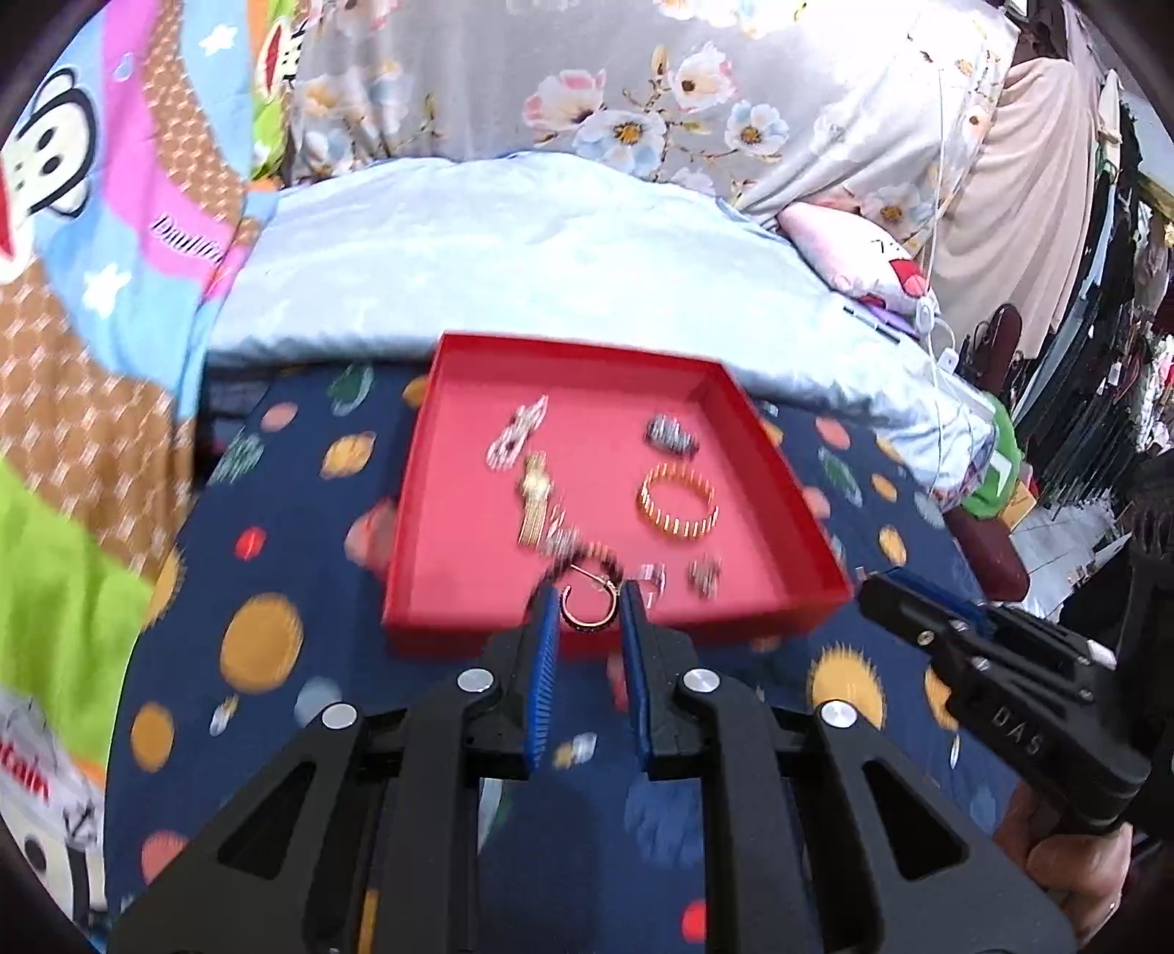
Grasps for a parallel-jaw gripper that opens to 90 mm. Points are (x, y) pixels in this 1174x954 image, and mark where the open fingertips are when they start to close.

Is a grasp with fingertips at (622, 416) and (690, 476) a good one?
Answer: No

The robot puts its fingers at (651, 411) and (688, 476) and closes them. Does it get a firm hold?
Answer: Yes

